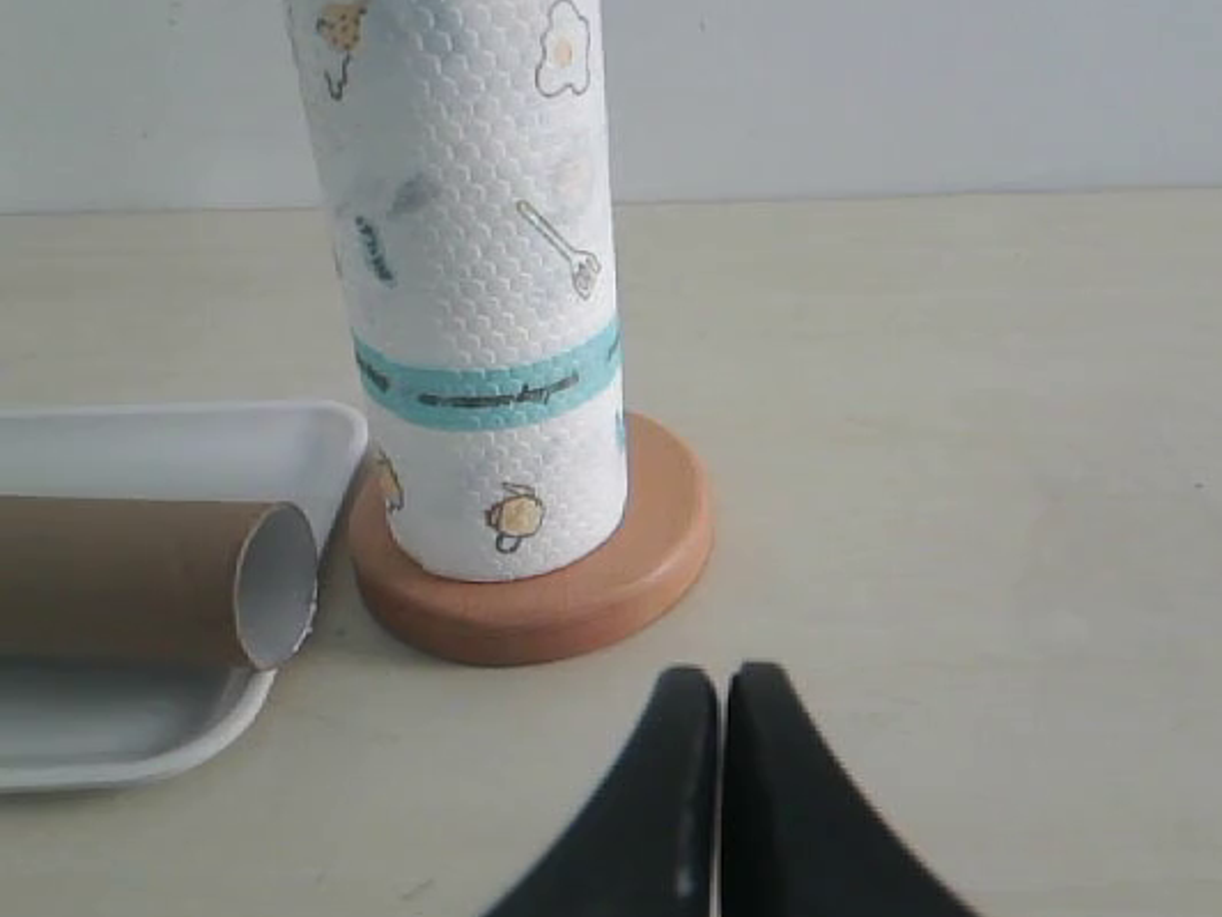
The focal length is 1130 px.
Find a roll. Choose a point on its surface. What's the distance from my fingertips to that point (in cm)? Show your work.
Where the fingertips would meet: pixel (726, 744), depth ≈ 12.0 cm
Roll: pixel (446, 54), depth ≈ 26.2 cm
Ahead = object depth − fingertip depth = 26.2 − 12.0 = 14.2 cm
Right of the fingertips ≈ -6.5 cm
Down from the fingertips ≈ -12.2 cm
Straight-line distance = √(ahead² + right² + down²) = √(14.2² + (-6.5)² + (-12.2)²) = 19.8 cm
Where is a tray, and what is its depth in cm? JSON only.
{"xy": [79, 722], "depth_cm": 34.8}
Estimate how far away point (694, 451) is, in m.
0.46
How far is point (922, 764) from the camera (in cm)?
32.9
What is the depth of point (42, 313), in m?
0.57
